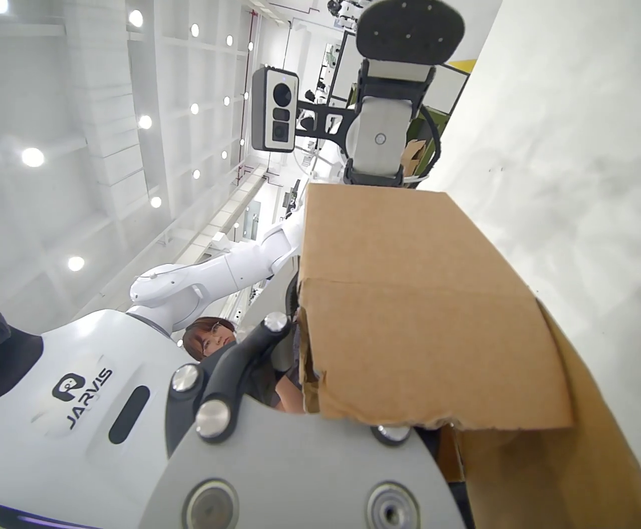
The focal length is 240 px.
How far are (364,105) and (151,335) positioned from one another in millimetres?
431

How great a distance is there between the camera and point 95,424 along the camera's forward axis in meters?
0.247

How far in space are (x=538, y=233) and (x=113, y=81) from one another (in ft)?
17.925

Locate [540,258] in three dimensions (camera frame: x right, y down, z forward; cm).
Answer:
(23.0, 1.0, 22.0)

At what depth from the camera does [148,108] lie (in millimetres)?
4210

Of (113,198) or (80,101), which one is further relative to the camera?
(113,198)

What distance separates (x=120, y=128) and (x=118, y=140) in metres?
0.206

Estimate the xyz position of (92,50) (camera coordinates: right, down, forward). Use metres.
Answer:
(-3.189, -2.892, 3.126)

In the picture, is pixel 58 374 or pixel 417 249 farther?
pixel 58 374

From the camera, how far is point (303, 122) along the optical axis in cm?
25.8

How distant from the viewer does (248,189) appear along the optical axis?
22.326 feet

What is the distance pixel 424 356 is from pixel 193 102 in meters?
6.408

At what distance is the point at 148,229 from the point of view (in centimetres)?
490.1

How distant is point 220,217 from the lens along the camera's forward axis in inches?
254.82

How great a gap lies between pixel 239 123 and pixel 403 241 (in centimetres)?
783.3

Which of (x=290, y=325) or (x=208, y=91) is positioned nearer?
(x=290, y=325)

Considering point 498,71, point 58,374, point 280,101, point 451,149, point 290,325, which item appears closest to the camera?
point 290,325

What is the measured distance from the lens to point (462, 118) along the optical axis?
1.332 feet

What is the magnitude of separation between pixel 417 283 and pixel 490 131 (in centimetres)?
38.5

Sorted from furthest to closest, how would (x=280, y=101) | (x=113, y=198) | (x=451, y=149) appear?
(x=113, y=198), (x=451, y=149), (x=280, y=101)

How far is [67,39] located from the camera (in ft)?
9.098

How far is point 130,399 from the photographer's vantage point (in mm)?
287

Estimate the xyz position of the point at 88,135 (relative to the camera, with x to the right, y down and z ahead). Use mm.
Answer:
(-3547, -1804, 3571)
